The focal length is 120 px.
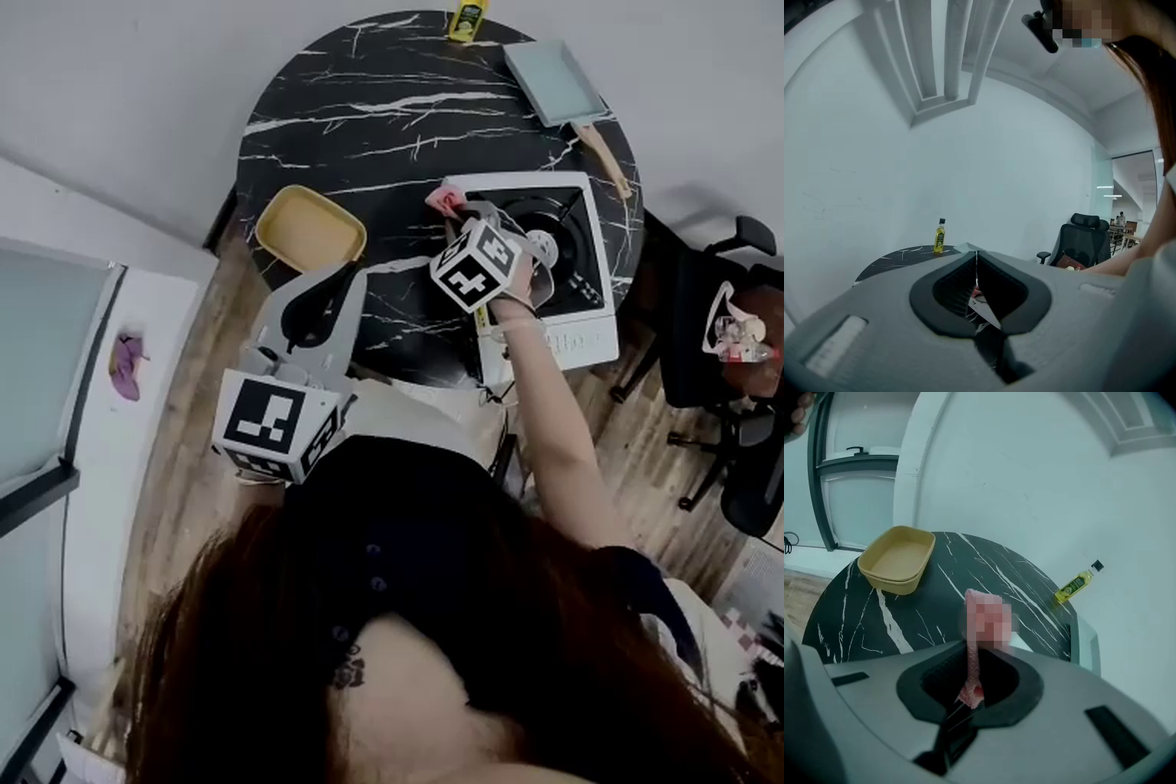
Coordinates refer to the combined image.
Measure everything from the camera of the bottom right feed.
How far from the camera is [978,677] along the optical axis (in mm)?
94

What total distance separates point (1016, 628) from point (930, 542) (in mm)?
299

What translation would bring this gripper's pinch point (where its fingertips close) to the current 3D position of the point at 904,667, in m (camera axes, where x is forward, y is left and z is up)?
(-0.055, 0.033, 0.004)

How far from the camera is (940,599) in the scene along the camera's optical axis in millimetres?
226

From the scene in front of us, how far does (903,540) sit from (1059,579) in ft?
2.927

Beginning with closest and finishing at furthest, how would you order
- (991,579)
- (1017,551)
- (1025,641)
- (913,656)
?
(913,656) → (1025,641) → (991,579) → (1017,551)

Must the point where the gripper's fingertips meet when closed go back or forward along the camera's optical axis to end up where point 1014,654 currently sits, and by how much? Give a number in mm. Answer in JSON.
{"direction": "back", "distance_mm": 31}

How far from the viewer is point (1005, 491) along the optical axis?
49.9cm

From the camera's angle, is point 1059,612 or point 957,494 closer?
point 1059,612

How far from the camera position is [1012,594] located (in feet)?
1.065

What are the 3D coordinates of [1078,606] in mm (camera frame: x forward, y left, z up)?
(579, -596, -115)

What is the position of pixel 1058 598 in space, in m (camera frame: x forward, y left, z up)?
(0.419, -0.318, -0.043)

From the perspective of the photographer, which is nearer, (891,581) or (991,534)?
(891,581)

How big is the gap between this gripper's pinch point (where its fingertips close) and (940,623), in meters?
0.109

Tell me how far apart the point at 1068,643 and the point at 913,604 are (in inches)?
17.32

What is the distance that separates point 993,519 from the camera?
2.051 feet

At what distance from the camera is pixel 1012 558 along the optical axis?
0.464m

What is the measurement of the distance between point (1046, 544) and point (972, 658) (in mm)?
981

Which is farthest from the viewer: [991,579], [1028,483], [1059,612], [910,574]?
[1028,483]

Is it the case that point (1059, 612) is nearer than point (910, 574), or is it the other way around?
point (910, 574)

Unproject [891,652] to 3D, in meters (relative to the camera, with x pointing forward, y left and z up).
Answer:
(0.135, 0.133, -0.098)

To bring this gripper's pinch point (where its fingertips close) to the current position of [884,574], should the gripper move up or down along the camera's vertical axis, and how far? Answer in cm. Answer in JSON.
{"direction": "up", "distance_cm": 7.9}

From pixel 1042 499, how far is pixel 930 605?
2.626 feet

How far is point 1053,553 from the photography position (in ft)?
2.530

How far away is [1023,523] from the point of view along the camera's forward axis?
0.665 meters

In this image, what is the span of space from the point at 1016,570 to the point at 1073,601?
0.513 m

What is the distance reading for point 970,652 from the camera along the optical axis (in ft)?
0.310
